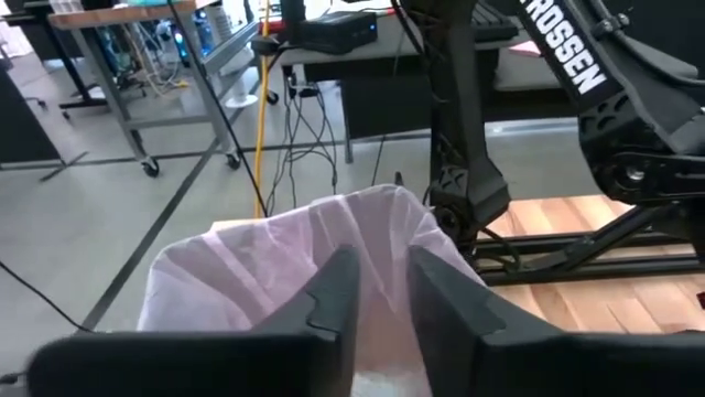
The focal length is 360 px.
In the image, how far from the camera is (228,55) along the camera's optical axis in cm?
221.1

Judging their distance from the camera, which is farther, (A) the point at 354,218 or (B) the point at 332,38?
(B) the point at 332,38

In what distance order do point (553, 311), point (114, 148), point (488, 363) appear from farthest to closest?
point (114, 148), point (553, 311), point (488, 363)

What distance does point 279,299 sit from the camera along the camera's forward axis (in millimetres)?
264

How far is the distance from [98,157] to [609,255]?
330.0 cm

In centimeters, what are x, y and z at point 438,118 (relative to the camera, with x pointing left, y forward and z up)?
(-9.3, 39.7, 9.3)

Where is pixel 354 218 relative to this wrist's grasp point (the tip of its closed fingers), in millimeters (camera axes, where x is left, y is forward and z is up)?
(11, 167, 6)

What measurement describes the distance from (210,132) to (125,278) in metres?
1.574

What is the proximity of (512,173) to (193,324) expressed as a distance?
211.6 centimetres

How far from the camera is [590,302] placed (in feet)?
1.467

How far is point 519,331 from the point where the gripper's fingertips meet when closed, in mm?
54

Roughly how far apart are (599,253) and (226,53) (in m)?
2.276

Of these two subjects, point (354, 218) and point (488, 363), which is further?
point (354, 218)

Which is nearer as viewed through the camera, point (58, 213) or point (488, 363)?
point (488, 363)

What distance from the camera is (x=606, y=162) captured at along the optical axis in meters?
0.259

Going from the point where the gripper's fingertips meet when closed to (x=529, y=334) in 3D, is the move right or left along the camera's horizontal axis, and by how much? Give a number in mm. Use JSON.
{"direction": "right", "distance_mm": 18}

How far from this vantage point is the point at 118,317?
4.856 ft

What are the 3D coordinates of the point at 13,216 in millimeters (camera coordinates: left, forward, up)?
(2140, 2211, -90)

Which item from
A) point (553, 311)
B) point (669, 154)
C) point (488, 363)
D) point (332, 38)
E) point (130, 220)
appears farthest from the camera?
point (130, 220)

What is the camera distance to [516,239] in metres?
0.513

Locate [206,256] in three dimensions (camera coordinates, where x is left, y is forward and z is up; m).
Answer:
(0.107, 0.256, -0.039)

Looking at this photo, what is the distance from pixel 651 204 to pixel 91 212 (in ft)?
8.700

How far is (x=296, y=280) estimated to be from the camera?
27.2 centimetres

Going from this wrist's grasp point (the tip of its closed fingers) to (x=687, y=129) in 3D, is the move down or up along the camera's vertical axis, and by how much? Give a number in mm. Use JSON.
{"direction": "up", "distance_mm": 67}

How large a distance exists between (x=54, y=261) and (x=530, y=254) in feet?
7.363

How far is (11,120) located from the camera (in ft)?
8.020

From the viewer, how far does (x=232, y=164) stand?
242.2 cm
